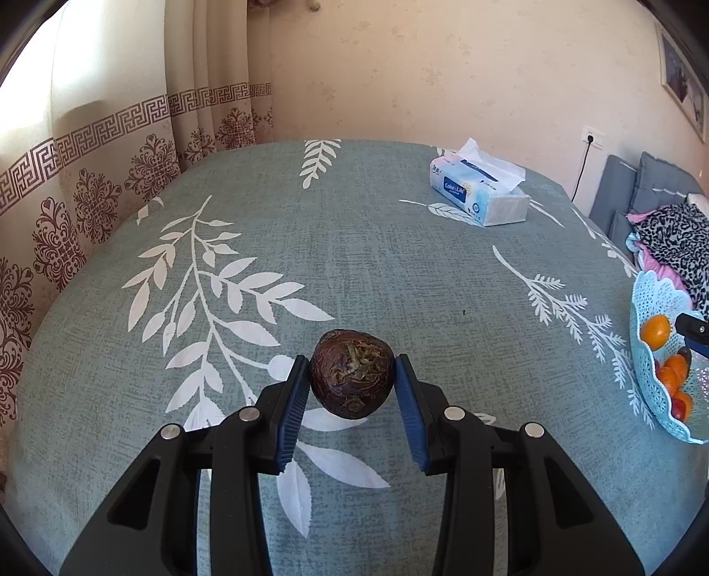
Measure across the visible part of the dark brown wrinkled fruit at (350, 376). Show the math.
Physical size ≈ 3.9 cm
Edges: (343, 418), (359, 331)
Size in pixels = √((359 - 343)² + (418 - 331)²) = 88 px
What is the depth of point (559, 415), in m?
0.136
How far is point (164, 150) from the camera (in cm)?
36.9
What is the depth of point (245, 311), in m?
0.199
